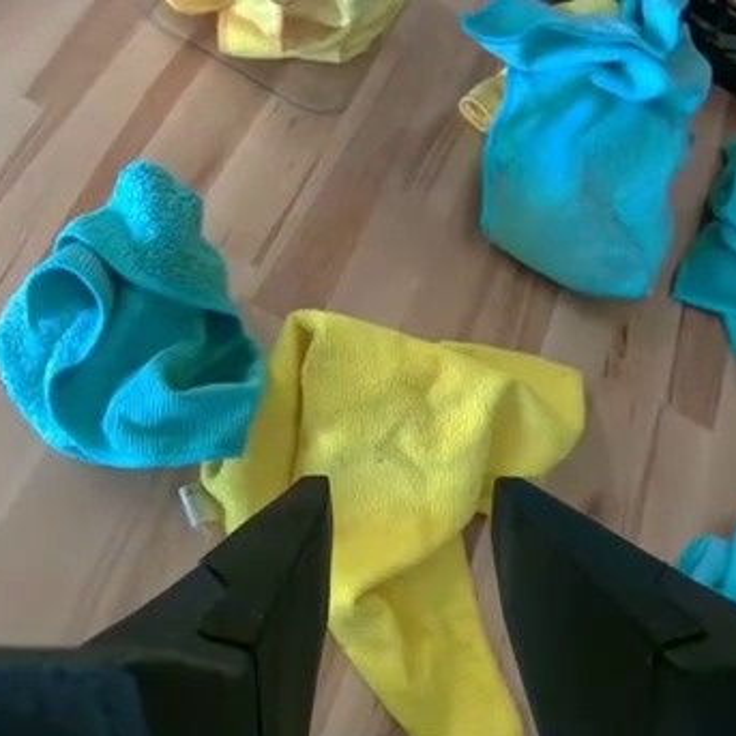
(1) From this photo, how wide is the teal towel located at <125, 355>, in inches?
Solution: approximately 4.2 inches
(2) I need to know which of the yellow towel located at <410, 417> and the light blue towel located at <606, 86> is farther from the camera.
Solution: the light blue towel
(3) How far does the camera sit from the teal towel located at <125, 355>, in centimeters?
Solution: approximately 30.2 centimeters
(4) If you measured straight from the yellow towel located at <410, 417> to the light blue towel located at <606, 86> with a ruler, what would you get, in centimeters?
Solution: approximately 26.7 centimeters
